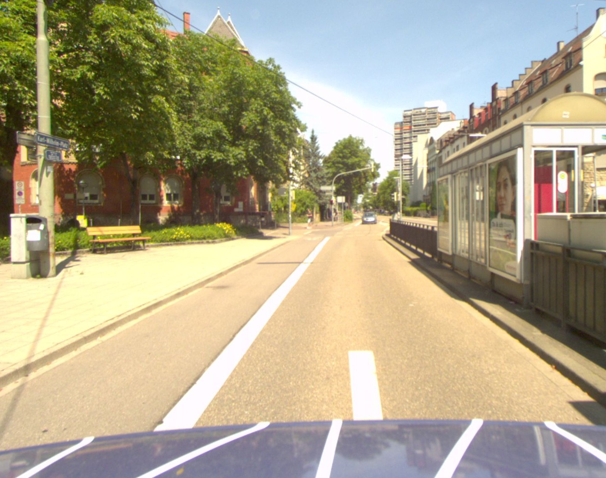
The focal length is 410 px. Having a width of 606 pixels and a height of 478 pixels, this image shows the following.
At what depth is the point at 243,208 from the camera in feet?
131

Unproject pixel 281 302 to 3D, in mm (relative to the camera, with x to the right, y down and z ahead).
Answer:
(-349, 1141, 7690)

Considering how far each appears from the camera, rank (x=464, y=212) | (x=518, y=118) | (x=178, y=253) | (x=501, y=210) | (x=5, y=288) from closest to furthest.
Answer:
(x=501, y=210)
(x=464, y=212)
(x=5, y=288)
(x=178, y=253)
(x=518, y=118)

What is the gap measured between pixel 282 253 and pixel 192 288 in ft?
25.6

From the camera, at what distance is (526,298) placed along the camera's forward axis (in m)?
5.41

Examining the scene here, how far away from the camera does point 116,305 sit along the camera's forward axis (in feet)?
24.3

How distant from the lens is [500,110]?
5726 cm

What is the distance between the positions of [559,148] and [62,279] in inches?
401

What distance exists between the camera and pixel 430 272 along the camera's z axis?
10195 millimetres

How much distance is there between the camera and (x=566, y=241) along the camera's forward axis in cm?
448

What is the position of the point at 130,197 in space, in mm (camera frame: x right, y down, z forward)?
(-13960, -3526, 35321)

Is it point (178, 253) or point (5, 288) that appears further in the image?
point (178, 253)

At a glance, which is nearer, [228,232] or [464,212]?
[464,212]

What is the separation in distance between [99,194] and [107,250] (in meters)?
22.1

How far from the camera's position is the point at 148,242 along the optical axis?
16.4 metres

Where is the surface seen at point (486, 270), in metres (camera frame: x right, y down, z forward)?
(3.23, 0.56, 7.04)

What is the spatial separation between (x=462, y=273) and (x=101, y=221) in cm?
3167

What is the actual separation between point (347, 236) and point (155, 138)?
46.8ft

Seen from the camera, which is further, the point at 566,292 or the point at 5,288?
the point at 5,288

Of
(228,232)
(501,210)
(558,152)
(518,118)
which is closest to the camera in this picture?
(558,152)

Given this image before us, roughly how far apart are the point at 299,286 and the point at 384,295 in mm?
2089

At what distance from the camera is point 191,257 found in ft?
46.7

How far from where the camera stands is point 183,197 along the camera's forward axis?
37765 mm
